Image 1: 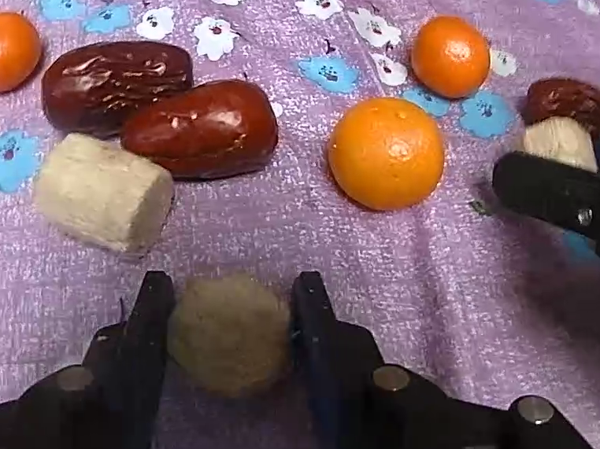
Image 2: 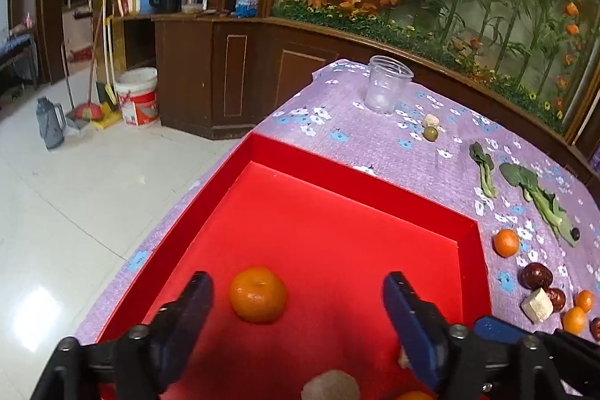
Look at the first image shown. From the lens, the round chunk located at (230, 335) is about 10.4 cm away.
